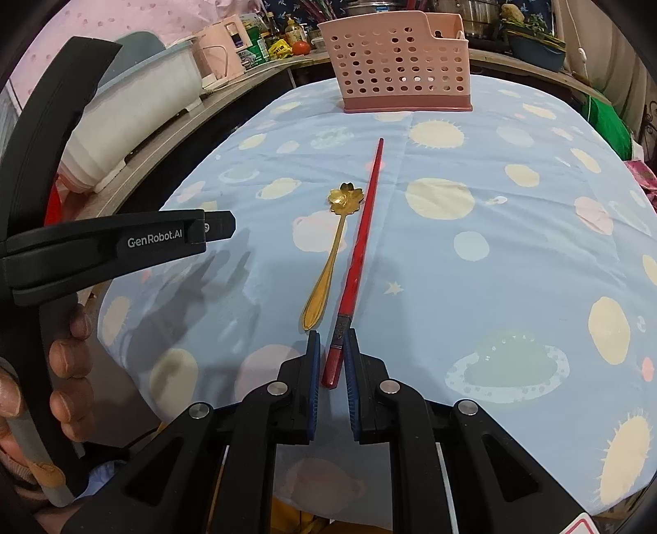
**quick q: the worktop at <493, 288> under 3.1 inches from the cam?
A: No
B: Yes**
A

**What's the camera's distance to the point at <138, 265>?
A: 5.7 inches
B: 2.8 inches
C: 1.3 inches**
B

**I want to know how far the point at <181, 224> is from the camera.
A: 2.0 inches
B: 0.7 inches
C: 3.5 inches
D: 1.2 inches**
C

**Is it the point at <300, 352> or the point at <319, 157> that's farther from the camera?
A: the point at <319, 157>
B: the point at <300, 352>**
A

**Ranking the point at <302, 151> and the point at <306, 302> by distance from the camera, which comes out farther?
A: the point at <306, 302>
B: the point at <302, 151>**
B

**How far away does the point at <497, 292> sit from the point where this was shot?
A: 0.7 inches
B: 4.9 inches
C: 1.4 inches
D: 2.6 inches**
B

